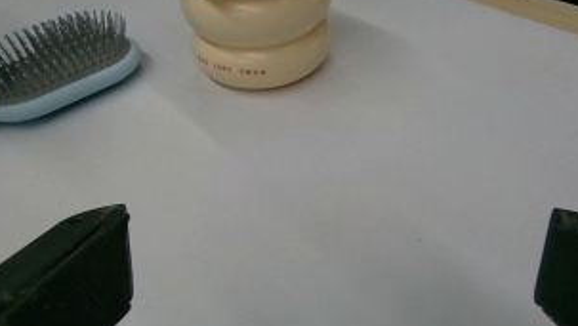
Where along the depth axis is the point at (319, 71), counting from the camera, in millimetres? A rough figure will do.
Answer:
About 312 mm.
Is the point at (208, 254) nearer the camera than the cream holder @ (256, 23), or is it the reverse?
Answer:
The point at (208, 254).
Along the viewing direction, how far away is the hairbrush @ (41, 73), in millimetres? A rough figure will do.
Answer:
About 294 mm.
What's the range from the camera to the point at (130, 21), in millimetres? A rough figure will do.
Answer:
About 391 mm.
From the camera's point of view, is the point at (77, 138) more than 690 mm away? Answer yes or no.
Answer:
No.
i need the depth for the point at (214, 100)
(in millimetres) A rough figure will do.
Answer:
About 295 mm.
